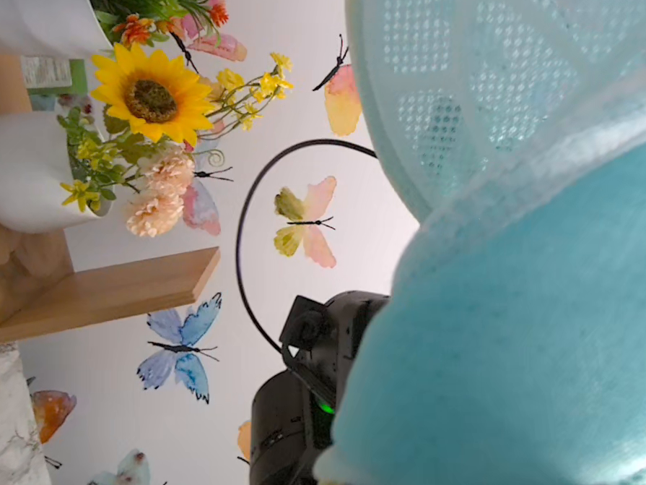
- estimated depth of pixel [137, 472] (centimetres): 77.0
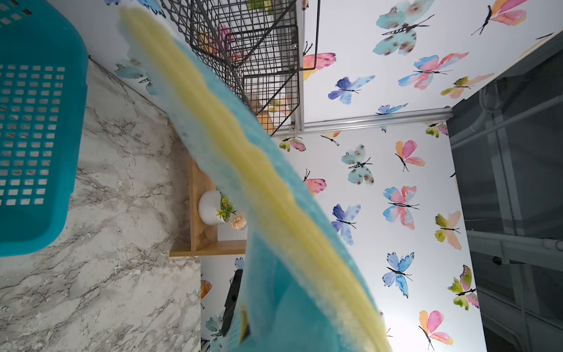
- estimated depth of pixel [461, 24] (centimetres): 43.7
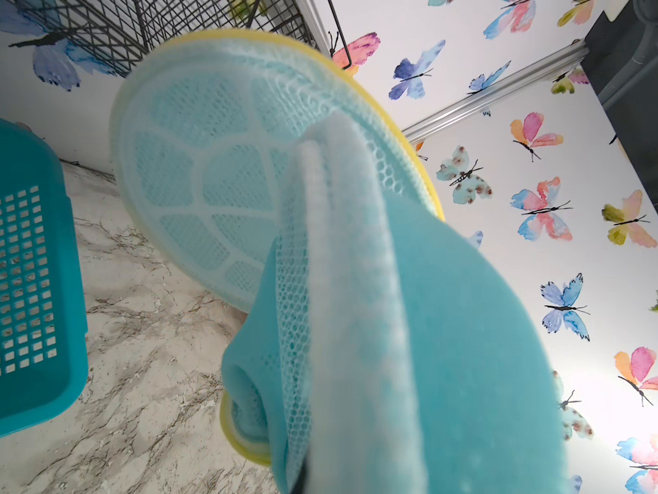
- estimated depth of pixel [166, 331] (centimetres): 47.7
